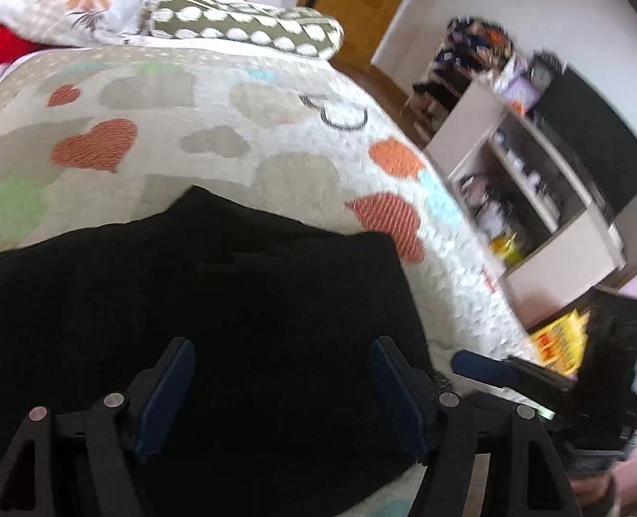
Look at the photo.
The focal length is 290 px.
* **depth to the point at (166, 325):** 14.3 centimeters
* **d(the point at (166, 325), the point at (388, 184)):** 27.3 centimeters
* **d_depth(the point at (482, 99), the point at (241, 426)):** 107.5 centimeters
